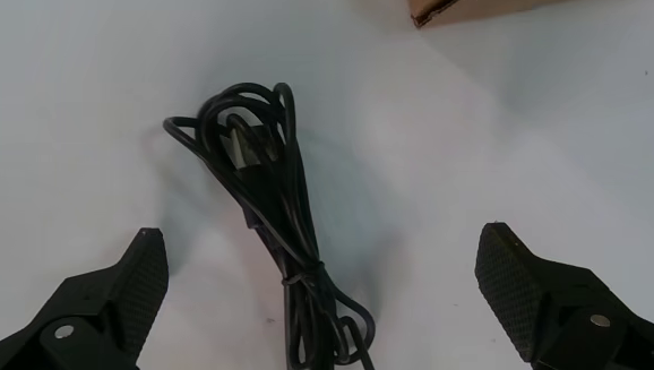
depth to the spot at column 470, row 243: 186 millimeters.
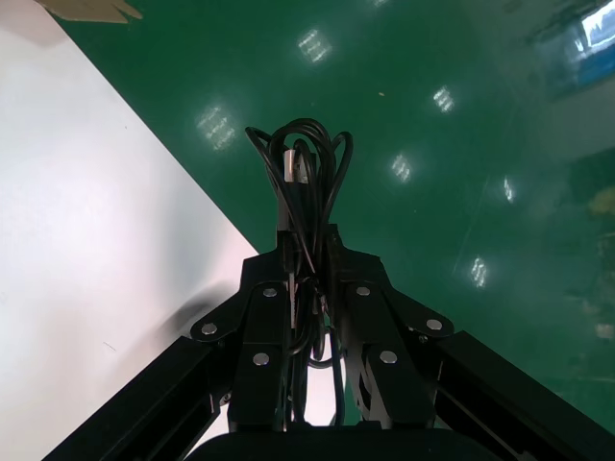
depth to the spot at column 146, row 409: 74 millimeters.
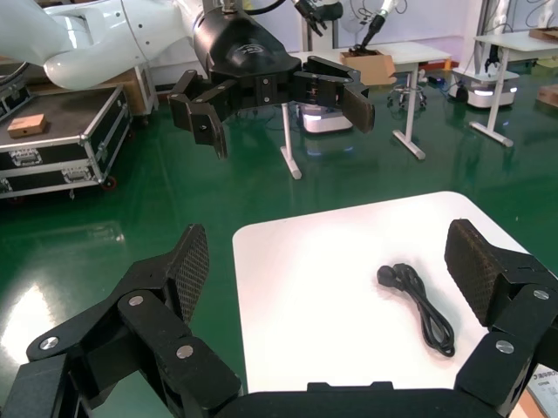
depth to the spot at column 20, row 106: 3063 millimeters.
